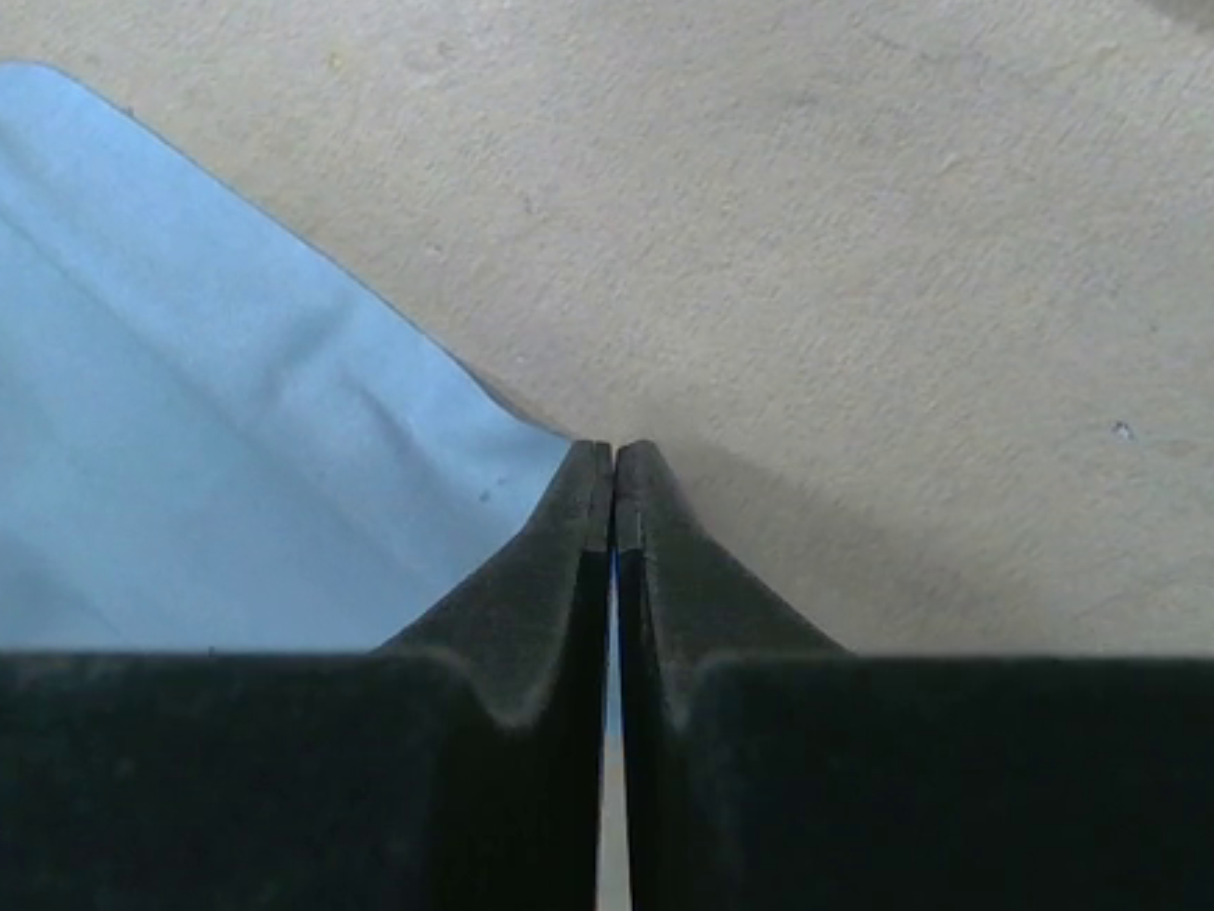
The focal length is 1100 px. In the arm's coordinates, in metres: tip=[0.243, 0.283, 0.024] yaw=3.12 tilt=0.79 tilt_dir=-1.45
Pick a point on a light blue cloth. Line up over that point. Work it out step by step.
Light blue cloth: pixel (143, 430)
Going straight down, the gripper lands at: (627, 446)
Gap right in the image ≈ -0.077 m
Gap up in the image ≈ 0.000 m
Image right, in the arm's axes = (cos(yaw), sin(yaw)) = (cos(3.12), sin(3.12)) = (-1.000, 0.022)
Image up, in the arm's axes = (-sin(yaw), cos(yaw)) = (-0.022, -1.000)
Move = gap right · image right + gap up · image up = -0.077 · (-1.000, 0.022) + 0.000 · (-0.022, -1.000) = (0.077, -0.002) m
Target = tip + move = (0.243, 0.283) + (0.077, -0.002) = (0.320, 0.281) m
Length of the move = √(0.077² + (-0.002)²) = 0.077 m
Lined up before moving (within 0.02 m)? 0.077 ≥ 0.02, so no
